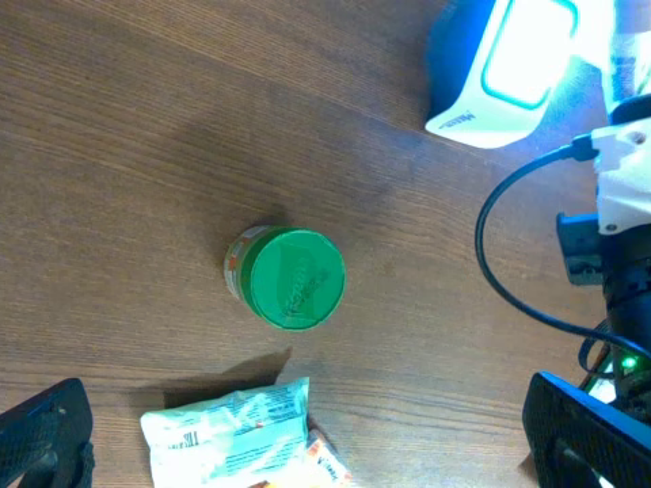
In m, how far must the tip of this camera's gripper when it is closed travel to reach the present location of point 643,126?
0.25

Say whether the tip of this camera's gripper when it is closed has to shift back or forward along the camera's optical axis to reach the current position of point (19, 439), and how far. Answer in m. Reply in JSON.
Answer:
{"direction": "back", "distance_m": 0.024}

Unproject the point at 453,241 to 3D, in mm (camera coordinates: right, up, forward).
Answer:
(125, 2, 435)

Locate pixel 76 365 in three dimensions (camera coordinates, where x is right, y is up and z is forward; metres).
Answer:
(-0.176, -0.086, 0.303)

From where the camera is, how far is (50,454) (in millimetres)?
80

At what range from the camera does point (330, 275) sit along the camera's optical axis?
290 millimetres

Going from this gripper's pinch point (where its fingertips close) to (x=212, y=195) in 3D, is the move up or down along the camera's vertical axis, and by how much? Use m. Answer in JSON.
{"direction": "up", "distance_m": 0.071}

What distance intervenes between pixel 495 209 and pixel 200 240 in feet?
0.97

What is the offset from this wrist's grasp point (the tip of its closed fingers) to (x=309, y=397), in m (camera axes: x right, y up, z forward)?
(-0.010, -0.100, 0.287)

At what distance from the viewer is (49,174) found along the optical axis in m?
0.29

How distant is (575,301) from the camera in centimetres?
51.4

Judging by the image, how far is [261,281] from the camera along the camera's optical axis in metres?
0.27

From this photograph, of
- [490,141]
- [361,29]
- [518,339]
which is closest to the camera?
[361,29]

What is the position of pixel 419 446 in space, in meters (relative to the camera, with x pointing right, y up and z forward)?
(0.092, -0.200, 0.434)

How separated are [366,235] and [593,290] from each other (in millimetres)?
314

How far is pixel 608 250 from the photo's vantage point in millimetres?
286

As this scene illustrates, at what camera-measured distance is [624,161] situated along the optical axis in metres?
0.26

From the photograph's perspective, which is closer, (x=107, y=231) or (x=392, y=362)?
(x=107, y=231)

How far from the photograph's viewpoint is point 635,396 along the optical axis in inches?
9.07

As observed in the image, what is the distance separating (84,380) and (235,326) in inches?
4.45

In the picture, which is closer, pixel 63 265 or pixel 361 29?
pixel 63 265

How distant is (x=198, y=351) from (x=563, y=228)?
27.9 cm

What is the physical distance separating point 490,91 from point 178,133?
24.7 centimetres

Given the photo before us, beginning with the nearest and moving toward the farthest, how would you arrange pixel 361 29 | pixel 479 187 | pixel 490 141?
pixel 361 29
pixel 490 141
pixel 479 187

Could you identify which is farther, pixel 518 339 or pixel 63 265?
pixel 518 339

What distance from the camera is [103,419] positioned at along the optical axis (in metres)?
0.31

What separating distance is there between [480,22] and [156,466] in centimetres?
42.4
